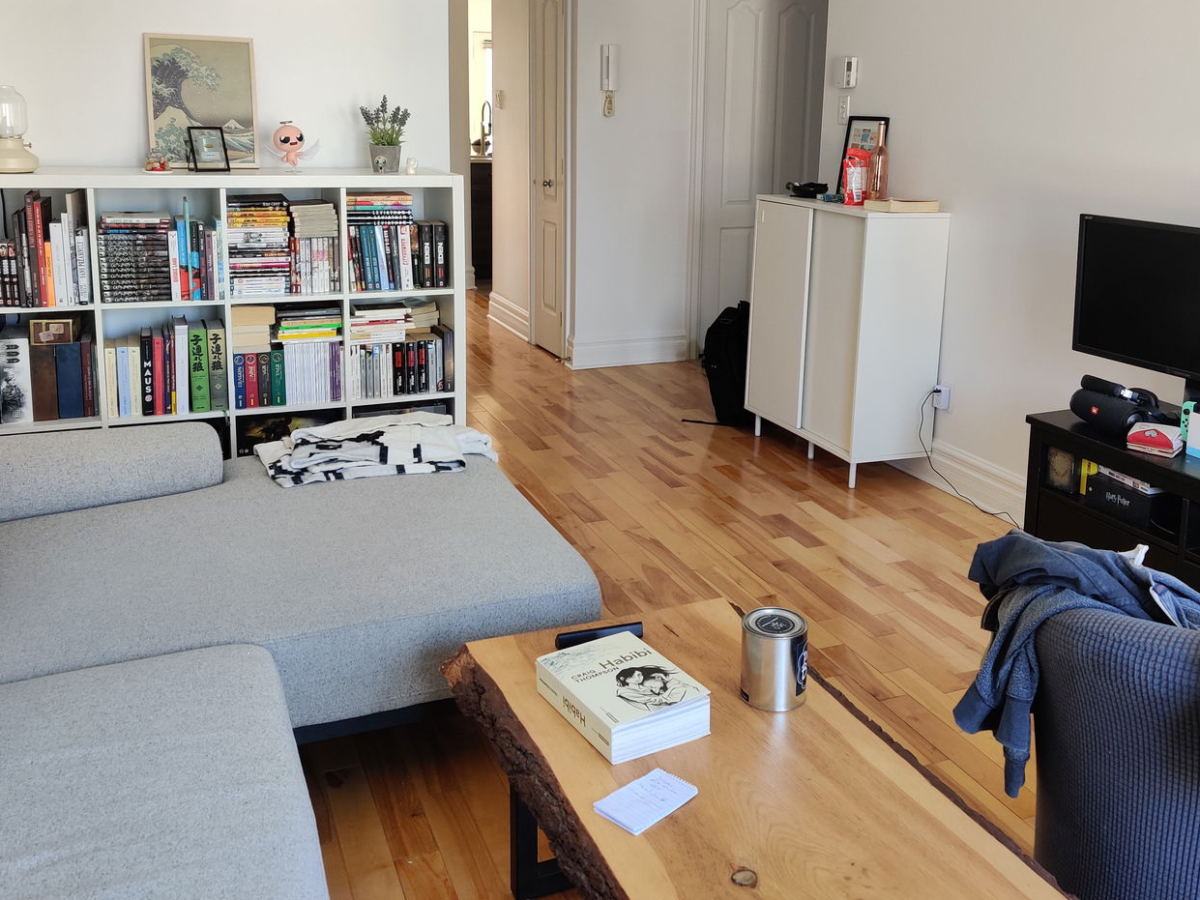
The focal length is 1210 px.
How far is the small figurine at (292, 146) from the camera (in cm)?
377.9
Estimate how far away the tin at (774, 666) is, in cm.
192.4
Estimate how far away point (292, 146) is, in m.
3.73
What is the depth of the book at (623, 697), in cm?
186.5
